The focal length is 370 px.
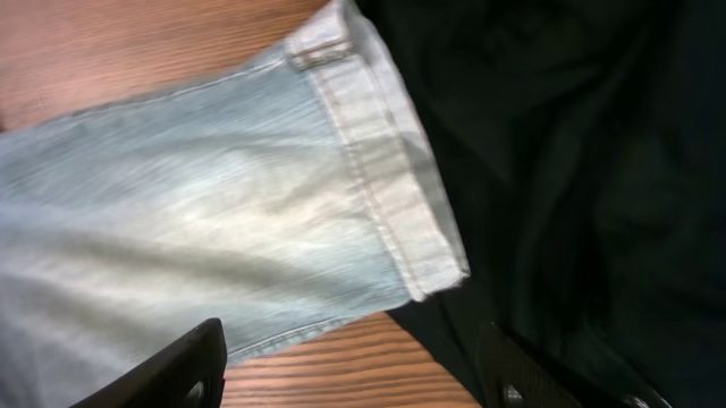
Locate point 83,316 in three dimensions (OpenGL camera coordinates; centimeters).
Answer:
(-21.0, -8.7, -27.7)

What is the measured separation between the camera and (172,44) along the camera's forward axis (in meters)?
0.24

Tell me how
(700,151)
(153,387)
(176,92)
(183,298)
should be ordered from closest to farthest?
(153,387)
(700,151)
(176,92)
(183,298)

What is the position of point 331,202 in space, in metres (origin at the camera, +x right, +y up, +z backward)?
(-0.018, 0.000, -0.242)

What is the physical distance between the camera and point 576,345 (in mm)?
203

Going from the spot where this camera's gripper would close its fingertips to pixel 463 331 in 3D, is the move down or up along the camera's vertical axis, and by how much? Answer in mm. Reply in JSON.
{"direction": "down", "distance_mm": 51}

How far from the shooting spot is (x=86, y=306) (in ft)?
0.90

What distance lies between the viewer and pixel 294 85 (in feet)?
0.78

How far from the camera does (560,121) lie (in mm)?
205

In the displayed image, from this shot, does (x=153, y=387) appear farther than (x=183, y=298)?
No

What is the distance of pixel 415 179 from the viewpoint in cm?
22.7

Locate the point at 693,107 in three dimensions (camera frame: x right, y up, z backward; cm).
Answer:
(17.4, 5.0, -19.0)

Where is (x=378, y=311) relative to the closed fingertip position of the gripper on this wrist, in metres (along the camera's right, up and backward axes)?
(0.012, -0.036, -0.147)

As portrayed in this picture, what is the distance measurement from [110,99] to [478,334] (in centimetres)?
29.6

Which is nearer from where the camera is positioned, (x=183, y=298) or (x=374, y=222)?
(x=374, y=222)

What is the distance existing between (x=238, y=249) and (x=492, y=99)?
0.627 ft

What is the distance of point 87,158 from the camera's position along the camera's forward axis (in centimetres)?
25.9

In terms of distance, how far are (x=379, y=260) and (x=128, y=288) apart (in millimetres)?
189

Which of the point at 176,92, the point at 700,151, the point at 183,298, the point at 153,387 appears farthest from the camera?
the point at 183,298

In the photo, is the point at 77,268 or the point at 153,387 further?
the point at 77,268

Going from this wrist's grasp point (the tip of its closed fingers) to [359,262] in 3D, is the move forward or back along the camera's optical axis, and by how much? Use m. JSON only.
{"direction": "forward", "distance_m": 0.143}

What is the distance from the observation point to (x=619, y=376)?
19.4 cm

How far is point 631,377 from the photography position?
7.56 inches

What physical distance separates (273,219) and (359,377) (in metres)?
0.13

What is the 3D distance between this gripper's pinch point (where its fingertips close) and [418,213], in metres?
0.13

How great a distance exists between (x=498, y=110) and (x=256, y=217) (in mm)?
168
